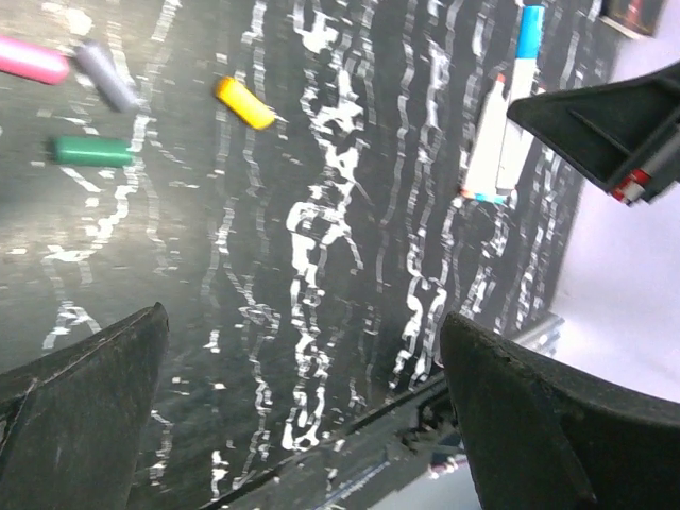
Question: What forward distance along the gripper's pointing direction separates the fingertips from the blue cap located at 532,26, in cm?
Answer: Approx. 21.3 centimeters

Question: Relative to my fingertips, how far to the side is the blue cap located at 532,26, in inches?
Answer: Right 5.6 inches

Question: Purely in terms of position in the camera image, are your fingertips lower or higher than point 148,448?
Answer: Higher

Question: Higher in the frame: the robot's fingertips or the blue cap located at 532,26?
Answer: The blue cap located at 532,26

